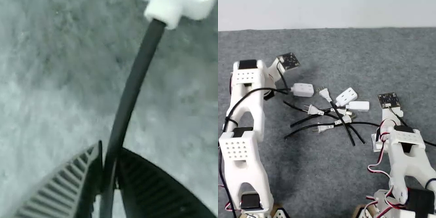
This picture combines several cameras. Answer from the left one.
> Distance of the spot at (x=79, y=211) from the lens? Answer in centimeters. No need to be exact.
9 cm
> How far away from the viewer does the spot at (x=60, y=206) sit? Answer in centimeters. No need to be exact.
9 cm
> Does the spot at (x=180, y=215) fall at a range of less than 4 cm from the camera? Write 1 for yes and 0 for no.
0
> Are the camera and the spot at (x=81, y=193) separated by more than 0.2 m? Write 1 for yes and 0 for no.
0
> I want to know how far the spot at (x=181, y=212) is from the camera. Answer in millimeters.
87 mm
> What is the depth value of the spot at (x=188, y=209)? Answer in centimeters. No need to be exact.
9 cm
